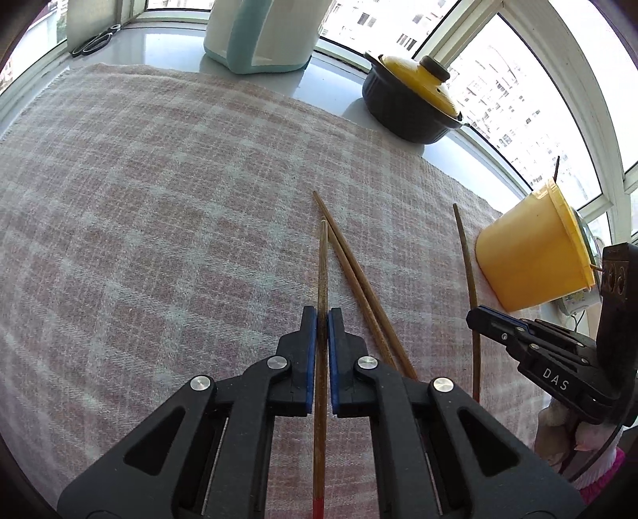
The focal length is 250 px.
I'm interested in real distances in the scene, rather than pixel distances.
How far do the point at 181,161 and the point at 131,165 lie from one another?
1.78 inches

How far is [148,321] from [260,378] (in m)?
0.097

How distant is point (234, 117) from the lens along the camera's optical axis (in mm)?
206

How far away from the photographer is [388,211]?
232 mm

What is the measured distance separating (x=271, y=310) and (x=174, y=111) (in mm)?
211

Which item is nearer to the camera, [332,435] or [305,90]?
[332,435]

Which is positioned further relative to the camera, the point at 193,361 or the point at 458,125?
the point at 458,125

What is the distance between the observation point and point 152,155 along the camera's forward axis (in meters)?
0.157

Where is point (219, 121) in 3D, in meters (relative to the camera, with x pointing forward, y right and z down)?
(0.198, -0.096, -0.125)

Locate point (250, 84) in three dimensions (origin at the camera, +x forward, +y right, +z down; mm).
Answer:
(238, -84, -202)

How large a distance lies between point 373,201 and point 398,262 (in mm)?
63

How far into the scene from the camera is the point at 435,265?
230 mm

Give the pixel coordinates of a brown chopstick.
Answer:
(320, 271)

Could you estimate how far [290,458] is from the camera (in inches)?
4.50

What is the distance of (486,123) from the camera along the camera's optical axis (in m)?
1.590

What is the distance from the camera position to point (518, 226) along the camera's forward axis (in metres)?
0.212

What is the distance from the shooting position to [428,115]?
25.9 cm

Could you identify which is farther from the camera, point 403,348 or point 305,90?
point 305,90
